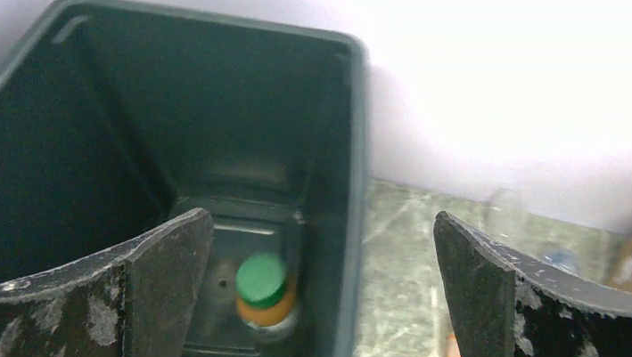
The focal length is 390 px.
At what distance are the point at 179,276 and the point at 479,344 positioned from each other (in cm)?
9.0

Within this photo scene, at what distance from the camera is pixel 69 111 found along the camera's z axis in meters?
0.354

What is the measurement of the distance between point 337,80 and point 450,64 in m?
0.170

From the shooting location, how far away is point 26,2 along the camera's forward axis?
0.344 meters

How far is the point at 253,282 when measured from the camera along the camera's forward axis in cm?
32.6

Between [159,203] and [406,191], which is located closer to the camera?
[159,203]

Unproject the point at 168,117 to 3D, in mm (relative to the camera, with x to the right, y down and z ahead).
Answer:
(-165, -69, 441)

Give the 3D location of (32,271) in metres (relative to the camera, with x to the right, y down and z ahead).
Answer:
(-0.233, 0.077, 0.328)

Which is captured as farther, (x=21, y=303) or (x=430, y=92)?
(x=430, y=92)

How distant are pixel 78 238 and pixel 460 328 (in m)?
0.385

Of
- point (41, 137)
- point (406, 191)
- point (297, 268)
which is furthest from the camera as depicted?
point (406, 191)

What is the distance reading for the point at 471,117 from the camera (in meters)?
0.516

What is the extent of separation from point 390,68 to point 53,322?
1.512ft

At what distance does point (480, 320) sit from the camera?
99 mm

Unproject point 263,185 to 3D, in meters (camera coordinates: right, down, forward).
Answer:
(-0.073, 0.010, 0.551)

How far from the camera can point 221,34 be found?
35.1cm

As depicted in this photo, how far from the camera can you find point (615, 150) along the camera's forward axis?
0.506m

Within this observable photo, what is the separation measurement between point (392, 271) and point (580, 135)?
33.0cm

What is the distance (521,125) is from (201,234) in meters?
0.498

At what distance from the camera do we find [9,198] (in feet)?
0.975

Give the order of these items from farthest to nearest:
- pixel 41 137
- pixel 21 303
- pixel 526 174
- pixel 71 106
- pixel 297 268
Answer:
pixel 526 174
pixel 297 268
pixel 71 106
pixel 41 137
pixel 21 303

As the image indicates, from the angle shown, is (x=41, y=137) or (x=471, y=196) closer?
(x=41, y=137)

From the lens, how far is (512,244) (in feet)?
1.995
